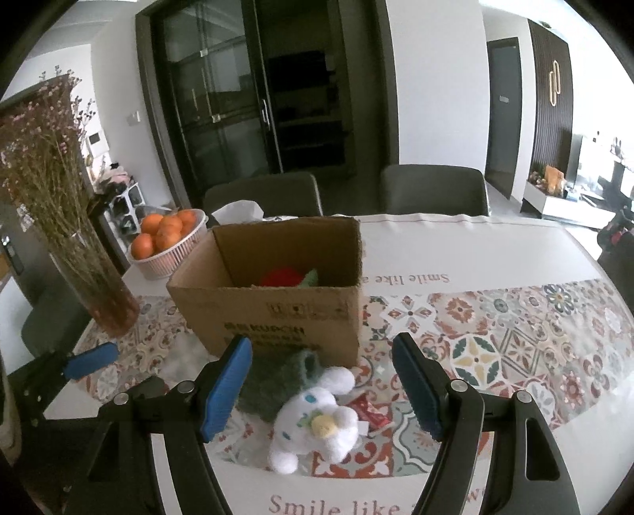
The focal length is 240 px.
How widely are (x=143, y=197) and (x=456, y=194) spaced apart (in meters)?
2.048

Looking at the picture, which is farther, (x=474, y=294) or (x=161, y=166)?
(x=161, y=166)

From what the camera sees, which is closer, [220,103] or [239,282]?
[239,282]

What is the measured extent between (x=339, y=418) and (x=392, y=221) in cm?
50.7

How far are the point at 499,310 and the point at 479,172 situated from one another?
19.91 inches

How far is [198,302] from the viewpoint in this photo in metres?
0.258

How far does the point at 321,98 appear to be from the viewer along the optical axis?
1250 mm

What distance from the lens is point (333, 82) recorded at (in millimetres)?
1173

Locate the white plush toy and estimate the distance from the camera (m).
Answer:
[317, 420], 0.211 m

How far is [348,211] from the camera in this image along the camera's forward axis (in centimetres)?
176.4

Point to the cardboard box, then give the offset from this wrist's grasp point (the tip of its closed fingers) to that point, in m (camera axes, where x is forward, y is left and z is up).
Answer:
(277, 313), offset (0.120, 0.046, -0.006)

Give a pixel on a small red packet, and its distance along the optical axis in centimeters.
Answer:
[367,412], 25.0 centimeters

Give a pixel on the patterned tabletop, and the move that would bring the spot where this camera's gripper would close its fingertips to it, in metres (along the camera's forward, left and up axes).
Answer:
[515,349], offset (0.153, -0.309, -0.085)

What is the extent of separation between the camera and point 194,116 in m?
1.233

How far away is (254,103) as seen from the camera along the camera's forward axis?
46.71 inches

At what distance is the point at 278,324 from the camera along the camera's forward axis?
263mm

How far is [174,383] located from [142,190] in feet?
5.986

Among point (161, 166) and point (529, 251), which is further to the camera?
point (161, 166)

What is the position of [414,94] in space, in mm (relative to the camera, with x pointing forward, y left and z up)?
(992, -509, 964)

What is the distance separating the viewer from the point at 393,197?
649mm

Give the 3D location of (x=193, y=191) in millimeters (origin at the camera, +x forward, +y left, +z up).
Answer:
(1610, 974, 623)
